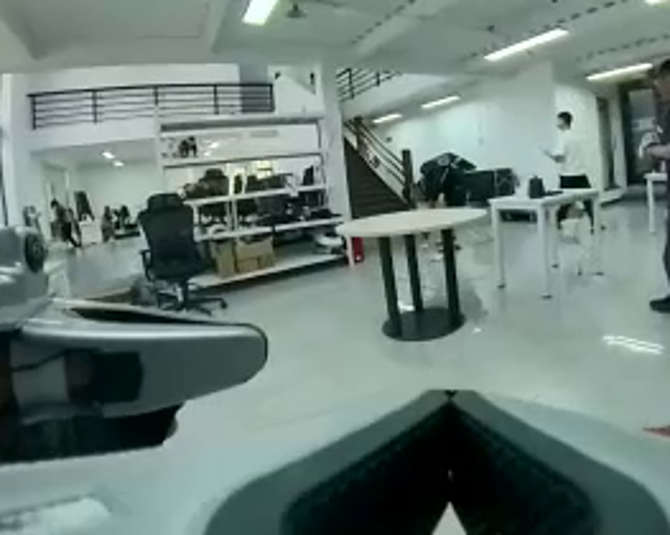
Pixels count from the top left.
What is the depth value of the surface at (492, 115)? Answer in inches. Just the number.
180.7
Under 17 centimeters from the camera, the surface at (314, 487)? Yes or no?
Yes
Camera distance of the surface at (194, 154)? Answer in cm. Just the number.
401.3
